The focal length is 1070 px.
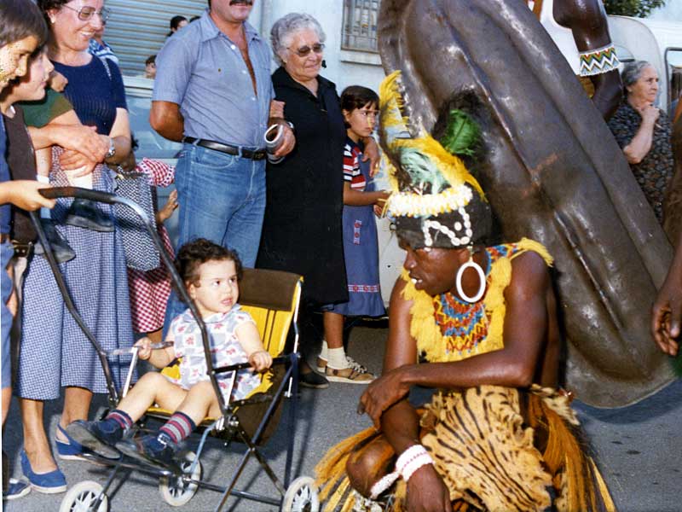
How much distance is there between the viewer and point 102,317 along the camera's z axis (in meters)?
4.71

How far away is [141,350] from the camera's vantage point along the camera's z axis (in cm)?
400

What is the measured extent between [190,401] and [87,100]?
1.59 m

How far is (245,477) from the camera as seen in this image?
15.6 feet

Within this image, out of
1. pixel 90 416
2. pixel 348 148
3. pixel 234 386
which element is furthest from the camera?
pixel 348 148

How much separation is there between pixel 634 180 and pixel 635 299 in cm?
58

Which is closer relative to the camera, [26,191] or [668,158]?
[26,191]

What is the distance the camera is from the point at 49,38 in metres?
4.69

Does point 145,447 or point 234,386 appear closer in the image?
point 145,447

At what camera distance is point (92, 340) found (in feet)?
12.9

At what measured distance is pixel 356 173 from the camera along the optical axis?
6.61 metres

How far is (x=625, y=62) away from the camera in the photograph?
7.01 metres

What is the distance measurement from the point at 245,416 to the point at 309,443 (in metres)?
1.32

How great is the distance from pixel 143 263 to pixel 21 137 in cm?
99

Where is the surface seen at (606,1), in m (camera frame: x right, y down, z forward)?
(4.21, -4.03, 16.94)

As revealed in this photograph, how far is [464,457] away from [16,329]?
1.87 meters

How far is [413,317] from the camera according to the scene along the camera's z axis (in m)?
3.68

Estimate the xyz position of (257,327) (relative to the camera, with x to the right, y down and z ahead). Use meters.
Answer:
(-0.35, 0.30, 4.49)

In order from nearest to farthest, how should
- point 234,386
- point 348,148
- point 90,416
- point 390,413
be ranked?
1. point 390,413
2. point 234,386
3. point 90,416
4. point 348,148

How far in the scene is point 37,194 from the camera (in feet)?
11.8

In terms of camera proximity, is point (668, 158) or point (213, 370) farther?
point (668, 158)

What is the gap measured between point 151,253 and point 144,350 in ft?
3.31

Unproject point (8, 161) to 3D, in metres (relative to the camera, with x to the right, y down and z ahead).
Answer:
(-1.25, -0.35, 4.01)
